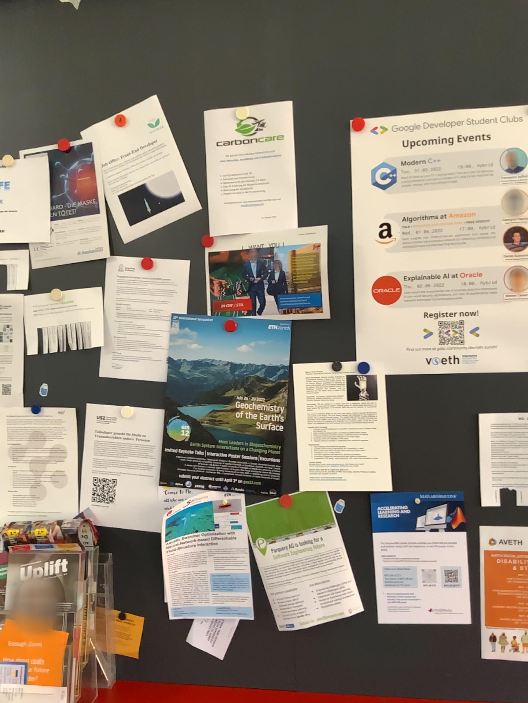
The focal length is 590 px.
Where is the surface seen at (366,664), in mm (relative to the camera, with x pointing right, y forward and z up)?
(235, 1339, -734)

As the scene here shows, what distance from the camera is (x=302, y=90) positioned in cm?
136

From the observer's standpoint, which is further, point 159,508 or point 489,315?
point 159,508

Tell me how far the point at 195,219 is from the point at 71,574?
88 centimetres

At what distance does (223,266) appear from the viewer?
1381 millimetres

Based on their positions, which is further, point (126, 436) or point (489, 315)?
point (126, 436)

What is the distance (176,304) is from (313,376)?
371mm

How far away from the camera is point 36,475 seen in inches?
57.7

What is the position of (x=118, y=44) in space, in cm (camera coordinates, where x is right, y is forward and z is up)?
(-35, 142, 73)

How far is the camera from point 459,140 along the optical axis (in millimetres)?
1296

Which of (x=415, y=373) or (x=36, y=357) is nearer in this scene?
(x=415, y=373)

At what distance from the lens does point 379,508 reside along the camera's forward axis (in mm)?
1332

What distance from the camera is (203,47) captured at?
1.39 meters

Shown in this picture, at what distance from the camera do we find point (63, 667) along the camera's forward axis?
1.27 metres

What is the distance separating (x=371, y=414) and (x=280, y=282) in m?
0.37

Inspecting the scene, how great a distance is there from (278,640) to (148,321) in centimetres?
81

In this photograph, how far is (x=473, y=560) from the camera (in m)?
1.30

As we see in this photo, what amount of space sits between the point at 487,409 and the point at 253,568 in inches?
25.5

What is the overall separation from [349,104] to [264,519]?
979mm

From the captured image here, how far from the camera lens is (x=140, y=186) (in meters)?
1.42

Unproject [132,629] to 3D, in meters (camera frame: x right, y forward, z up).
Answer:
(-0.32, 1.43, -0.70)
